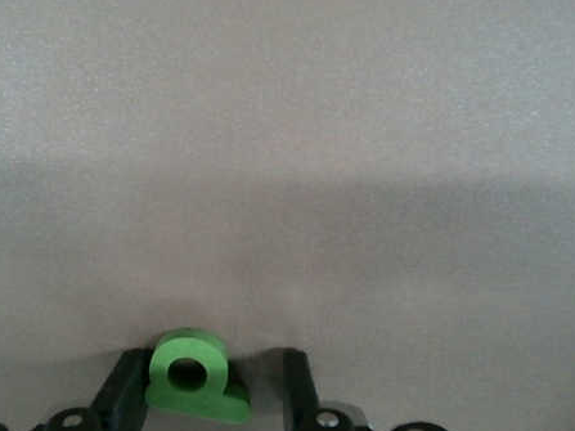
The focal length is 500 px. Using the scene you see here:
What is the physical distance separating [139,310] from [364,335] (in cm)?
7.1

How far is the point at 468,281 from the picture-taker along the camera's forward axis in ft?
0.529

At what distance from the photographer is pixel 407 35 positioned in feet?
0.492

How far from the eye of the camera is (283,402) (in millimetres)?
148

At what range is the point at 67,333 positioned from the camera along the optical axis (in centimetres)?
15.0

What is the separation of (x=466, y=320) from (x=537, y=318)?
2.3cm

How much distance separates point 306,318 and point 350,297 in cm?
1.5

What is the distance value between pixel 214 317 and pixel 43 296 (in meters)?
0.053

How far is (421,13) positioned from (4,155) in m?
0.131

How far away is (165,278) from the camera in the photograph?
0.496 feet

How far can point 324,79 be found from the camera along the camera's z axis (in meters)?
0.149

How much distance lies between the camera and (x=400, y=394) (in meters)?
0.164

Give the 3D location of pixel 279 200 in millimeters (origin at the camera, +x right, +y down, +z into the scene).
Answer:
(-3, -5, 152)

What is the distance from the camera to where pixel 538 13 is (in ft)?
0.503

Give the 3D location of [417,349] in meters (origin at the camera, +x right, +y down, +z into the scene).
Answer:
(0.041, 0.042, 0.162)

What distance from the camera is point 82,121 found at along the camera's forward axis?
143mm

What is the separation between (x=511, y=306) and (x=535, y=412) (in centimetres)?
3.7

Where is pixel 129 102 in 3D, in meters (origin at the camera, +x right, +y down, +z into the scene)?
(-0.047, -0.034, 0.144)
